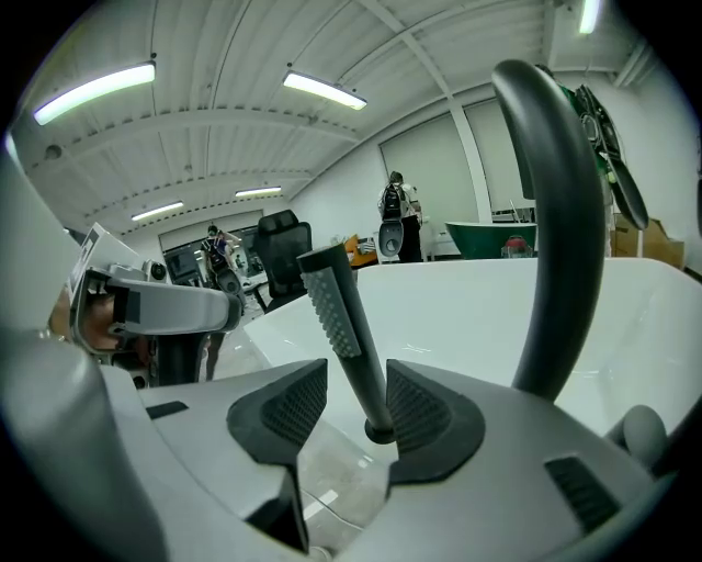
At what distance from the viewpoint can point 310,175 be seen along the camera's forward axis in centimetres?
405.0

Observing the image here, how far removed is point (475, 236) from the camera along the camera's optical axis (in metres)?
1.805

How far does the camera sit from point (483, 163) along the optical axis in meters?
1.891

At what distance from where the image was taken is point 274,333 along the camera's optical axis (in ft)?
1.553

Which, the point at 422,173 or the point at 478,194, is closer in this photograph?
the point at 478,194

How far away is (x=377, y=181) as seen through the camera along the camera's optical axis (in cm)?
319.0

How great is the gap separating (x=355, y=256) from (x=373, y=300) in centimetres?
278.5

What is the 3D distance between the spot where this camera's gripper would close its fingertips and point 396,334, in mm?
577

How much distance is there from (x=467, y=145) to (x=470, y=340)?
3026mm

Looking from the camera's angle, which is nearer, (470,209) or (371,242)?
(470,209)

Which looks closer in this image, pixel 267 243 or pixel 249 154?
pixel 267 243

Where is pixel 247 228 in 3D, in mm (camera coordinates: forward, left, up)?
(4749, 3489, 1638)

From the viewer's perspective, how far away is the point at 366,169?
3227 mm

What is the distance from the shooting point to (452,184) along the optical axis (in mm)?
2383

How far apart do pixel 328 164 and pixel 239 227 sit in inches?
133.62

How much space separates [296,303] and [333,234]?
4.177 metres

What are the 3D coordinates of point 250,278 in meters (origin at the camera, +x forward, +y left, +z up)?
(4.927, 3.399, 0.024)

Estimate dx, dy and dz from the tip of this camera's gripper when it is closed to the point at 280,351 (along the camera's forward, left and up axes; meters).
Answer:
(0.274, 0.181, -0.132)

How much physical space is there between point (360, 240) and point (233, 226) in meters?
4.064

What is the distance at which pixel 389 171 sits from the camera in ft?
9.818

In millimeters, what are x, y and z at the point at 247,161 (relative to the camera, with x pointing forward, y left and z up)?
(2614, 2178, 2388)

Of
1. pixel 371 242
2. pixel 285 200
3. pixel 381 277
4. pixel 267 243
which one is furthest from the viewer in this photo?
pixel 285 200

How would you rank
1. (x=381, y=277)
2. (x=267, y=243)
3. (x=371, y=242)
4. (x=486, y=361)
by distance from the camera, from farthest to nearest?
(x=371, y=242)
(x=267, y=243)
(x=381, y=277)
(x=486, y=361)

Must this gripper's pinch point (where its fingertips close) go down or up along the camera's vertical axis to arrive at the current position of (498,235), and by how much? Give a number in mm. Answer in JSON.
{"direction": "up", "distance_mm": 588}

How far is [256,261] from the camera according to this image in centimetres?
510.2

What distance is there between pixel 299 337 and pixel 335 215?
428.2cm

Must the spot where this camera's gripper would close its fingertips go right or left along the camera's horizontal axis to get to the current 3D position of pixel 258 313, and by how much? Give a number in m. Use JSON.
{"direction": "left", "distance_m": 1.731}
